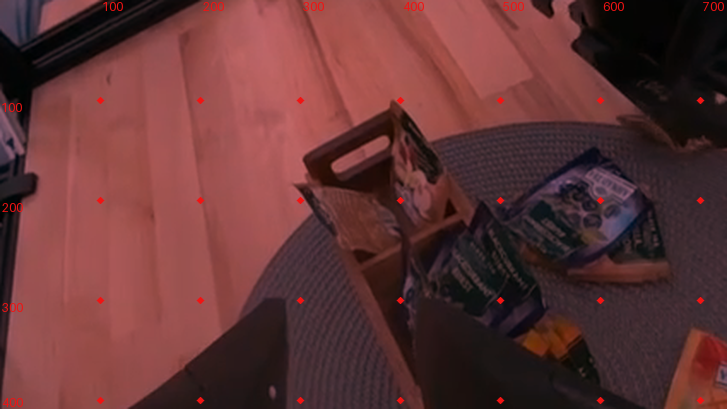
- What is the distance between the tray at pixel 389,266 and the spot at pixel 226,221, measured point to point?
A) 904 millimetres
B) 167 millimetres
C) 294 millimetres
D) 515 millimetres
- B
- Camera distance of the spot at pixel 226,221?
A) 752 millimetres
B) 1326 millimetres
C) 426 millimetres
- C
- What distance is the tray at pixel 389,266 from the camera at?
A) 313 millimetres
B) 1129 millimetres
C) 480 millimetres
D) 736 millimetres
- A
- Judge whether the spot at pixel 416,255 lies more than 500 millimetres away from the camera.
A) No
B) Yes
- A
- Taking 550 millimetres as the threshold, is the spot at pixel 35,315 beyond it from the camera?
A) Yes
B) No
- B
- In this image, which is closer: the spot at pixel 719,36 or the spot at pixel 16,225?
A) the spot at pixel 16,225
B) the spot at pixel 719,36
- B
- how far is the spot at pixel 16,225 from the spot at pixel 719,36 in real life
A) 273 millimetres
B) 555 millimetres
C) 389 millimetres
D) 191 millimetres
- B
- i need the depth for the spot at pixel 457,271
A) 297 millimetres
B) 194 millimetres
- A
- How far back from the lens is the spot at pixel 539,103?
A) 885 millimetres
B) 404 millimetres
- B
